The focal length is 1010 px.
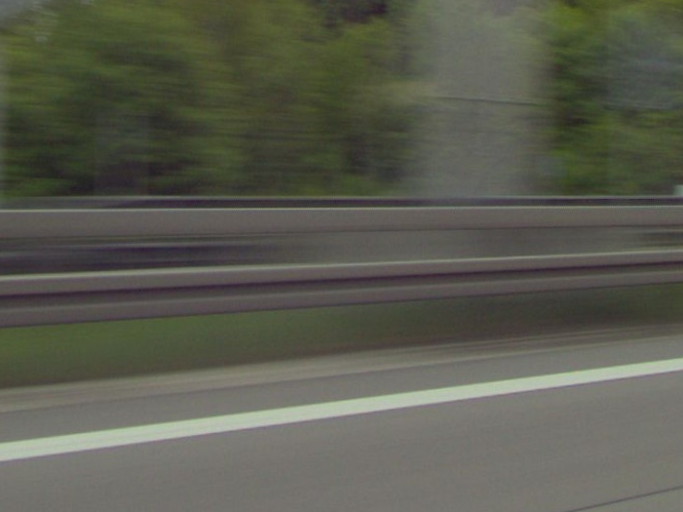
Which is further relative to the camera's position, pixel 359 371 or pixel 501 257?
pixel 501 257

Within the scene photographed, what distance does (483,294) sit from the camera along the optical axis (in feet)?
30.5

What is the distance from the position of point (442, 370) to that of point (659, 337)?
2.83m

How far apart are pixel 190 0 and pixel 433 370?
65527mm

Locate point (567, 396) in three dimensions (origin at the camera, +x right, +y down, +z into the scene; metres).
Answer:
(1.46, 0.88, 6.92)

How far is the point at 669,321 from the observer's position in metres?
10.5

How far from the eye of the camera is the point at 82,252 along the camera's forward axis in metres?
9.77

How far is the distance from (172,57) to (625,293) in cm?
3403

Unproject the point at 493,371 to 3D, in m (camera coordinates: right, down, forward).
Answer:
(1.08, 0.80, 7.54)

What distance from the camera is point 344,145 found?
68075 mm

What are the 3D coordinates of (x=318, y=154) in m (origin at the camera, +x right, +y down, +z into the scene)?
(-1.69, -6.97, 71.90)

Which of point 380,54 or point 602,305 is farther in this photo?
point 380,54

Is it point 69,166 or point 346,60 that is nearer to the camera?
point 69,166

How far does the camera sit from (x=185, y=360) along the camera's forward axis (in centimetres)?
781

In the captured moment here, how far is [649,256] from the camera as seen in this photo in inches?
389

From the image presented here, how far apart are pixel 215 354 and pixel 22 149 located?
1503 inches

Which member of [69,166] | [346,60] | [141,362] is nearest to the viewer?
[141,362]

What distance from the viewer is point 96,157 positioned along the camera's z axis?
4022 cm

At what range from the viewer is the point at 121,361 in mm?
7659

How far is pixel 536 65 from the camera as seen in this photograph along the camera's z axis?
205 feet

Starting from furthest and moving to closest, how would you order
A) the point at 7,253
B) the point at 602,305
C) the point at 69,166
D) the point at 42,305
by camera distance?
1. the point at 69,166
2. the point at 602,305
3. the point at 7,253
4. the point at 42,305

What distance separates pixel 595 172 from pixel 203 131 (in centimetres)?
2386

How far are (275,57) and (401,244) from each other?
59.5m
